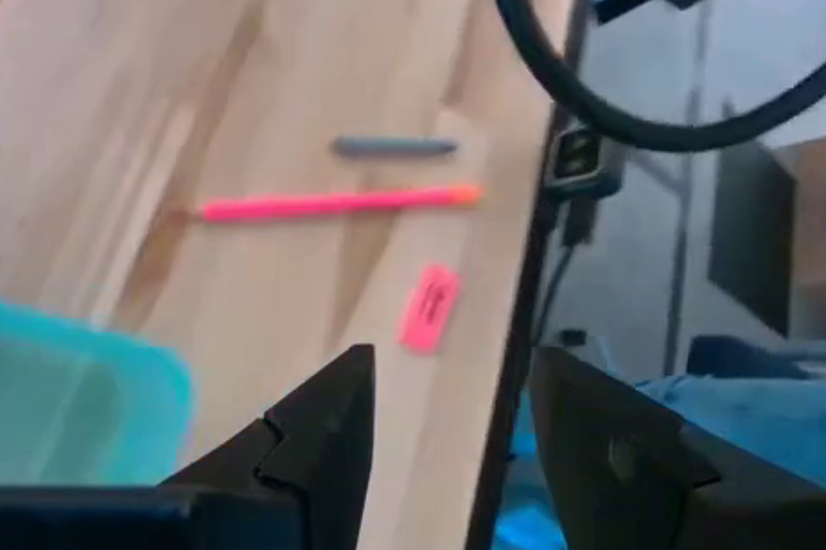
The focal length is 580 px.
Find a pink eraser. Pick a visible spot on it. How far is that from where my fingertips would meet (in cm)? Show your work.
Where the fingertips would meet: pixel (463, 374), depth ≈ 11.0 cm
Pink eraser: pixel (431, 302), depth ≈ 34.8 cm
Ahead = object depth - fingertip depth = 34.8 - 11.0 = 23.8 cm
Right of the fingertips ≈ 0.3 cm
Down from the fingertips ≈ -0.1 cm
Distance = sqrt(ahead^2 + right^2 + down^2) = sqrt(23.8^2 + 0.3^2 + (-0.1)^2) = 23.8 cm
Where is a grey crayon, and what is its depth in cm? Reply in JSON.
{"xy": [352, 144], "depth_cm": 33.2}
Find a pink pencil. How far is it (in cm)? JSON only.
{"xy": [464, 195], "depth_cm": 37.3}
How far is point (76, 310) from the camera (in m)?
0.244
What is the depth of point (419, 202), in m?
0.357
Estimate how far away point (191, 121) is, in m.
0.283
